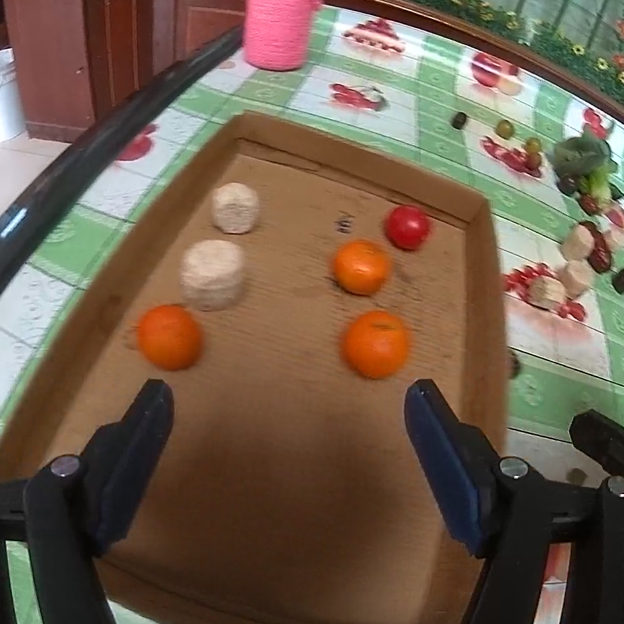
**Give me the depth of the tomato at pixel (406, 226). In mm, please.**
252 millimetres.

**The tomato at pixel (406, 226): how wide (mm)?**
30 millimetres.

**need distance the tomato at pixel (406, 226) to the cardboard tray at pixel (483, 287)
In mm, please.**
64 millimetres.

